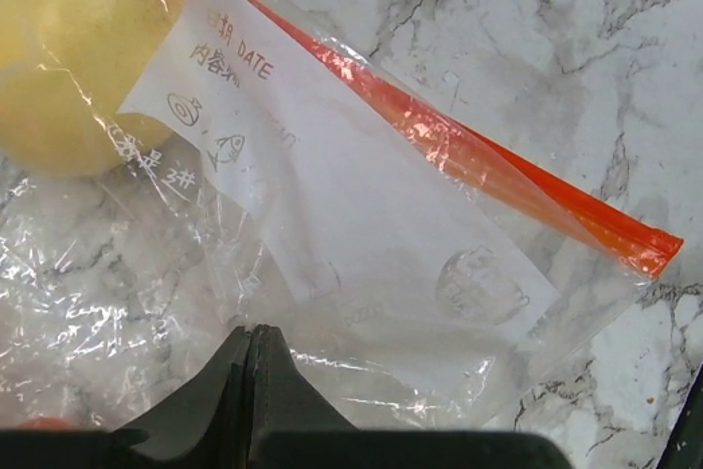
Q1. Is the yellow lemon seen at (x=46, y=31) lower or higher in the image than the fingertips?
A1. higher

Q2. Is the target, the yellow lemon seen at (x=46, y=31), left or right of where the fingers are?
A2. left

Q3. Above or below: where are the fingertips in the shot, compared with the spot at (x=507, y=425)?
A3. above

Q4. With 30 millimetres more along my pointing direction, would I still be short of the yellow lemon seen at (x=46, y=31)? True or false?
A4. true

